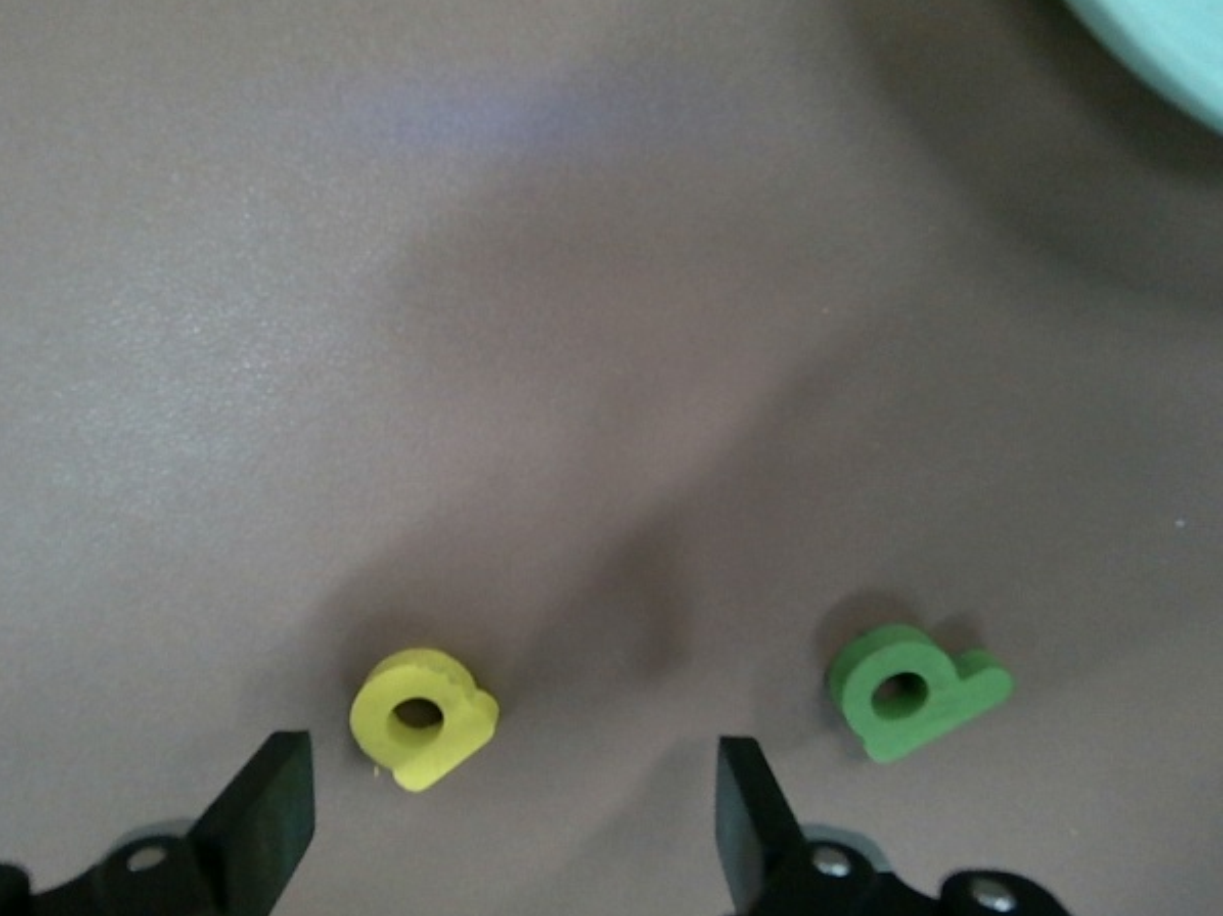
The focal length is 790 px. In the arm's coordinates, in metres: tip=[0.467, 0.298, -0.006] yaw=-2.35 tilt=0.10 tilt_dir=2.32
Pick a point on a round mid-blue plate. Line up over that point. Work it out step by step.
Round mid-blue plate: at (1162, 27)
Spot straight below the gripper: (522, 755)
Offset right in the image ≈ 0.095 m
Offset up in the image ≈ 0.130 m
Image right, in the arm's axes = (cos(yaw), sin(yaw)) = (cos(-2.35), sin(-2.35)) = (-0.703, -0.711)
Image up, in the arm's axes = (-sin(yaw), cos(yaw)) = (0.711, -0.703)
Move = offset right * image right + offset up * image up = 0.095 * (-0.703, -0.711) + 0.130 * (0.711, -0.703) = (0.026, -0.159) m
Target = tip + move = (0.467, 0.298) + (0.026, -0.159) = (0.493, 0.139) m
Distance to move = sqrt(0.026^2 + (-0.159)^2) = 0.161 m
Lined up before moving (within 0.02 m)? 0.161 >= 0.02, so no
